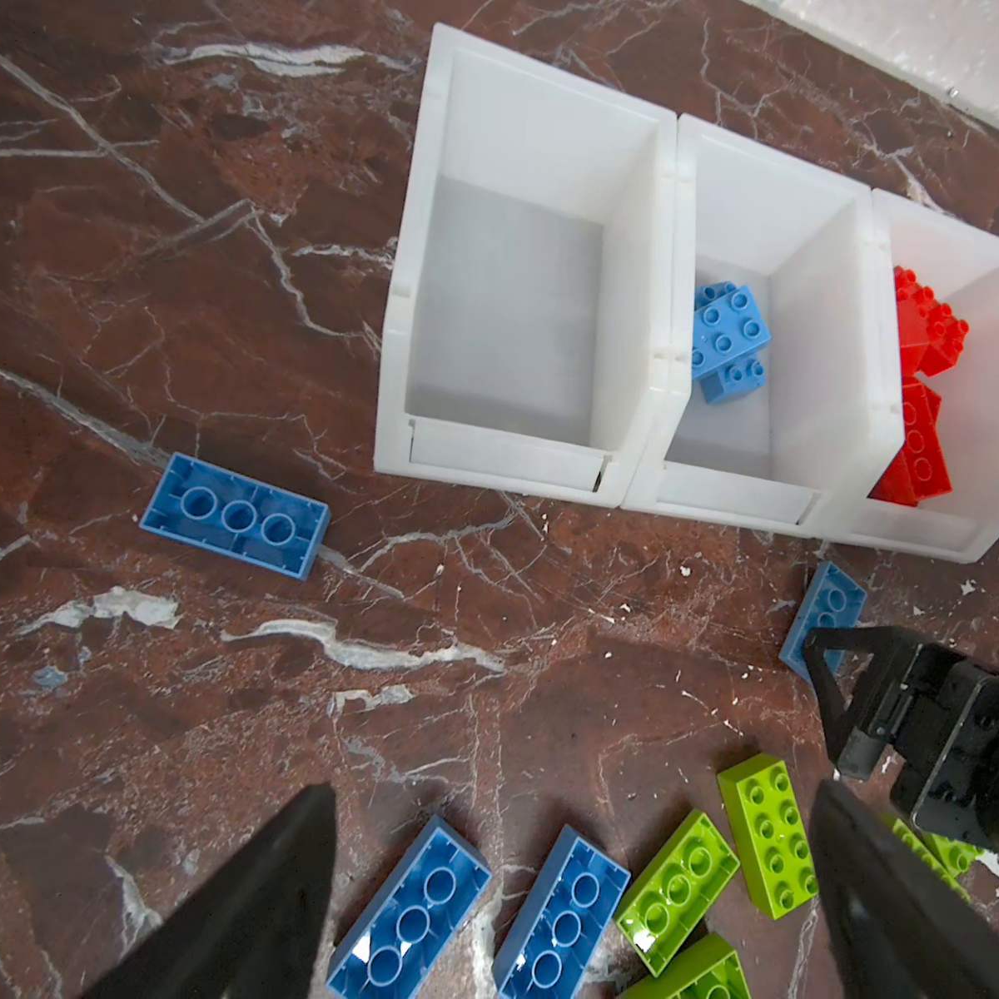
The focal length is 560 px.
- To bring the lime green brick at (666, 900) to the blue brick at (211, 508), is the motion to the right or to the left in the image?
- left
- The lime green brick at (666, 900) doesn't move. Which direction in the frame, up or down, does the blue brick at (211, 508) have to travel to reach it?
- down
